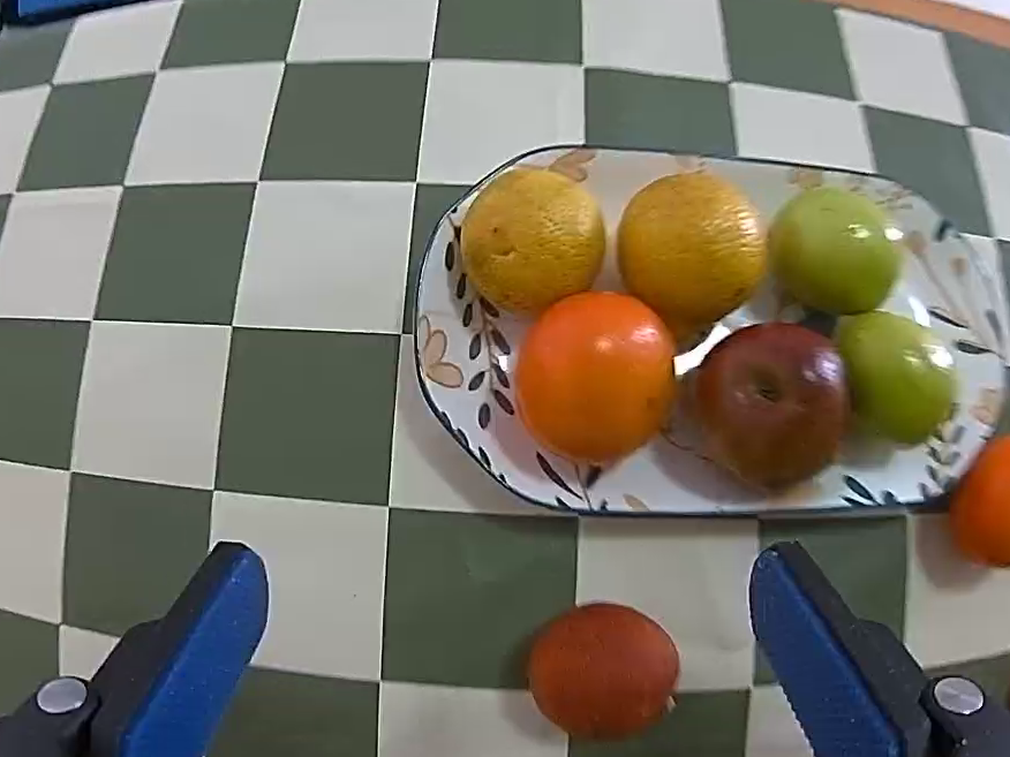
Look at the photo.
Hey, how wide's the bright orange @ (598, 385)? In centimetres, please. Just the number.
5.6
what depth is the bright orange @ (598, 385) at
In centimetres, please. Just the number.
23.8
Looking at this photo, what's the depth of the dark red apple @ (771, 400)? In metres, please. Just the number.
0.237
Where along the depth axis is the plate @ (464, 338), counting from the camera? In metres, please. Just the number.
0.291
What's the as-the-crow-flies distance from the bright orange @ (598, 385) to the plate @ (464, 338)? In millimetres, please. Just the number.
74
